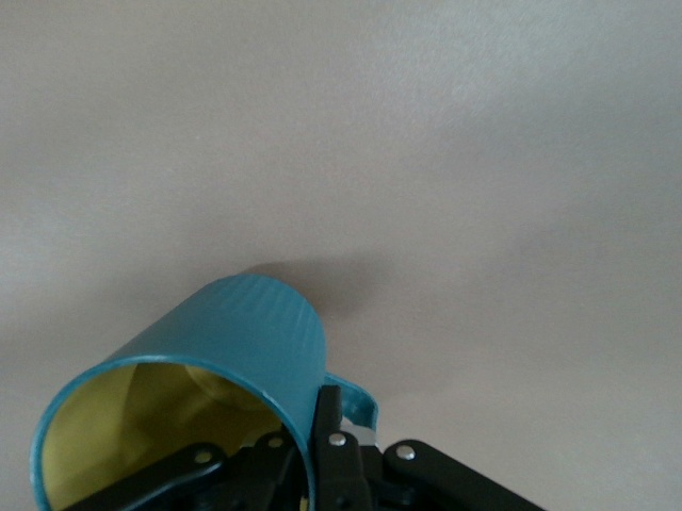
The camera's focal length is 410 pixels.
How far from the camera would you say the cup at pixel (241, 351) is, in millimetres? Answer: Close to 122 millimetres.
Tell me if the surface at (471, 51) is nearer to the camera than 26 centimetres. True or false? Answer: true
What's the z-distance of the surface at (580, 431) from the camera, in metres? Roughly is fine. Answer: 0.23 metres.
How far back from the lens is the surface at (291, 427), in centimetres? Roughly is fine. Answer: 12 centimetres from the camera.
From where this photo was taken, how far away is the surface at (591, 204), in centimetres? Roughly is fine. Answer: It's about 21 centimetres away.
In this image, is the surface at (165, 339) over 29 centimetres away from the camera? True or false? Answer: false
